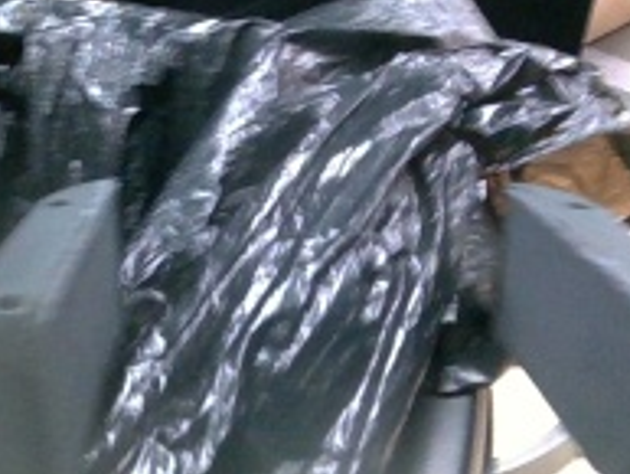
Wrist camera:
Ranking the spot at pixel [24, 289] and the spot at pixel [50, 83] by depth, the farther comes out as the spot at pixel [50, 83].
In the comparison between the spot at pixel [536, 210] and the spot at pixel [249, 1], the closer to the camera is the spot at pixel [536, 210].
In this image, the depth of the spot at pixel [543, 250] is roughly 3.7 inches.
